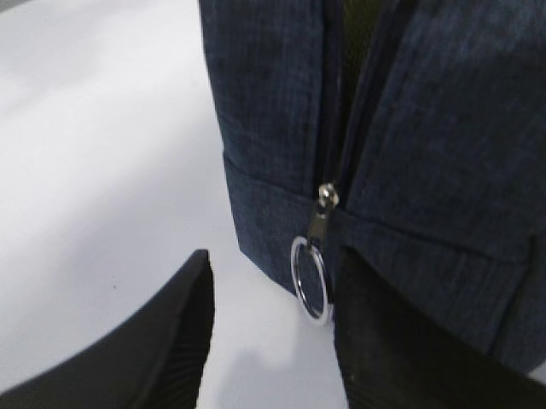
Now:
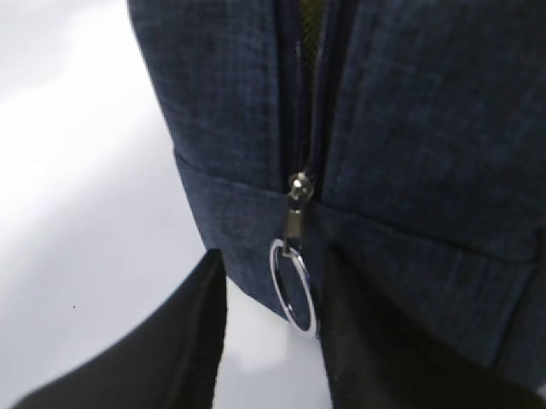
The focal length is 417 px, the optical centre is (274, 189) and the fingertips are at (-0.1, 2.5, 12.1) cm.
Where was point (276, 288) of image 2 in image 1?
[294, 280]
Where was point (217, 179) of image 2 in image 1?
[258, 181]
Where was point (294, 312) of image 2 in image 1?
[308, 302]
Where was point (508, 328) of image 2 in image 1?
[502, 318]
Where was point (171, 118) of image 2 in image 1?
[225, 127]
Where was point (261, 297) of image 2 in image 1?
[284, 284]
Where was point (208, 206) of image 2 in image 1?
[247, 203]
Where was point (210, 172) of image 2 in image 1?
[252, 175]
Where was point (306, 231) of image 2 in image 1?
[329, 233]
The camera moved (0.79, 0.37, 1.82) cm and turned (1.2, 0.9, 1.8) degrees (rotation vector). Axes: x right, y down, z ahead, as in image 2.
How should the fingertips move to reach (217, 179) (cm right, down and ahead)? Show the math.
In image 1: (258, 181)
Lens distortion: small
With the camera's turn undone = (258, 181) rotated by (-1.2, -0.9, -1.8) degrees = (251, 190)
Shift in x = 251 - 217 = 34 px
Pixels from centre = 251 - 274 = -23 px
Depth = (focal length · move right - pixels from centre · move ahead) / shift = (417 · 0.79 - (-23) · 1.82) / 34 = (329.43 - (-41.86)) / 34 = 371.29 / 34 = 10.9 cm
Right of the camera = (x - centre x) · depth / focal length = (217 - 274) · 10.9 / 417 = -1.5 cm
Down from the camera = (y - centre y) · depth / focal length = (179 - 189) · 10.9 / 417 = -0.3 cm
From the fingertips = (right, down, depth) - fingertips = (-1.5, -0.3, 10.9) - (-0.1, 2.5, 12.1) = (-1.4, -2.8, -1.2) cm
Would closing now pinch that exact spot? no
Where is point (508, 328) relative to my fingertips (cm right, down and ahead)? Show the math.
In image 1: (502, 318)
Lens distortion: small
With the camera's turn undone = (502, 318) rotated by (-1.2, -0.9, -1.8) degrees = (499, 319)
Shift in x = 499 - 508 = -9 px, too small to triangulate
Depth by eye ≈ 10.2 cm
Right of the camera = (x - centre x) · depth / focal length = (508 - 274) · 10.2 / 417 = 5.7 cm
Down from the camera = (y - centre y) · depth / focal length = (328 - 189) · 10.2 / 417 = 3.4 cm
From the fingertips = (right, down, depth) - fingertips = (5.7, 3.4, 10.2) - (-0.1, 2.5, 12.1) = (5.8, 0.9, -1.9) cm
Would closing now pinch that exact spot? no
